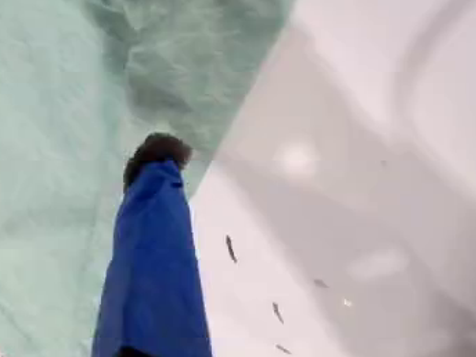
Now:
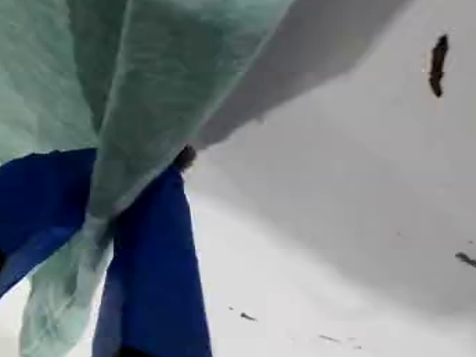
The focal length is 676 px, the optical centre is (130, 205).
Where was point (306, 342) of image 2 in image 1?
out of view
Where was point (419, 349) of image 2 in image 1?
out of view
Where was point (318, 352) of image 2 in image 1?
out of view
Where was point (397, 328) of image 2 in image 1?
out of view
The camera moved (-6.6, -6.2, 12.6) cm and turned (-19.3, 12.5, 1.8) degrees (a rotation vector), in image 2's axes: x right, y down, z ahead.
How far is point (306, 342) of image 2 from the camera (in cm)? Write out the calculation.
Same point in image 1: out of view, so can't triangulate
Depth by eye ≈ 16.9 cm
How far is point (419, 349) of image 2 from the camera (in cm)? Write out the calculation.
Same point in image 1: out of view, so can't triangulate
Depth by eye ≈ 15.7 cm
